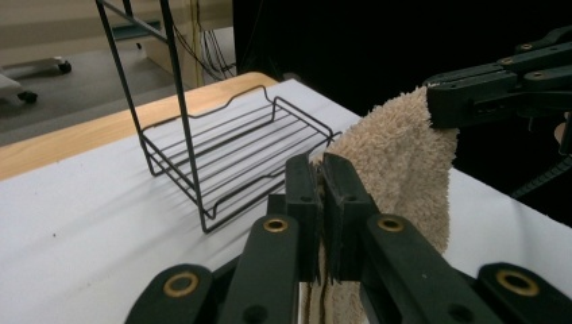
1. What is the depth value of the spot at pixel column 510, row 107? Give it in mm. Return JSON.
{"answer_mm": 146}
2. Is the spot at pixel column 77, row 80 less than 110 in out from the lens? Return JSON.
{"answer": true}
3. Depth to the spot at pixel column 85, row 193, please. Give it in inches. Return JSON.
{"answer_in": 12.4}
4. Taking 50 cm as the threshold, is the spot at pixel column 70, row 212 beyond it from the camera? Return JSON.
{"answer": false}
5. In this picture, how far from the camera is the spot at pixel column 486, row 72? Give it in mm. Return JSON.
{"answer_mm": 154}
